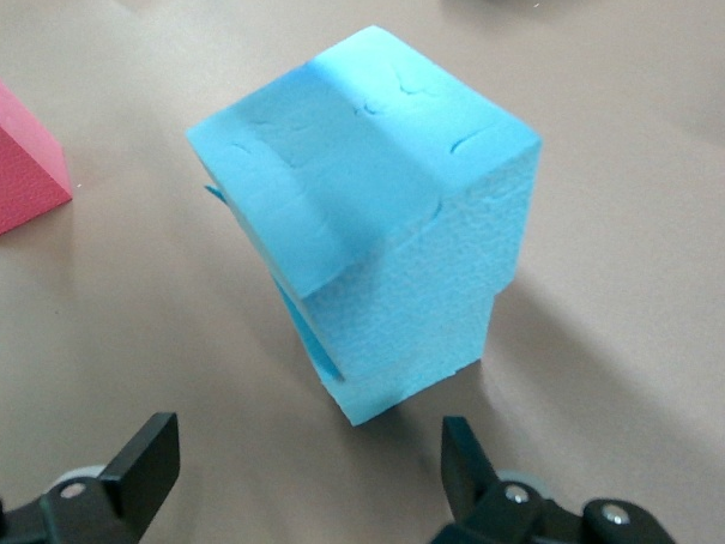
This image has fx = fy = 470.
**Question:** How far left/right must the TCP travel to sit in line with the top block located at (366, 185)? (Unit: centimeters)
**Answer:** right 1.5

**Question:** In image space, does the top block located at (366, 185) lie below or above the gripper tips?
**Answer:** above

